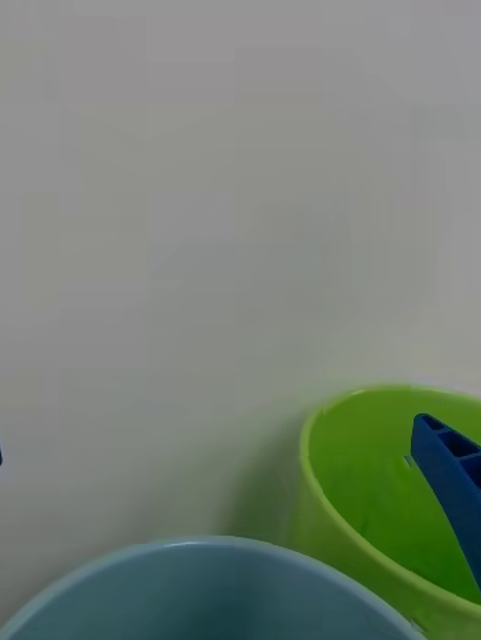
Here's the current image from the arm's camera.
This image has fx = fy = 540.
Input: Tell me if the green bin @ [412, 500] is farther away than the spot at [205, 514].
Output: Yes.
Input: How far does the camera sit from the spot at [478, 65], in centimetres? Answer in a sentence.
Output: The spot at [478, 65] lies at roughly 29.9 cm from the camera.
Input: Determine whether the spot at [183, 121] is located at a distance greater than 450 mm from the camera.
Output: No.
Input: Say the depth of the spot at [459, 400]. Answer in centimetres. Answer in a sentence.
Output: The camera is separated from the spot at [459, 400] by 36.5 cm.
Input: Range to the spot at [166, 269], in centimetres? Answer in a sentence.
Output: The spot at [166, 269] sits 24.8 cm from the camera.
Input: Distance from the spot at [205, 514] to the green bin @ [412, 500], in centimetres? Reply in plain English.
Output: Straight-line distance, the green bin @ [412, 500] to the spot at [205, 514]: 15.0 cm.
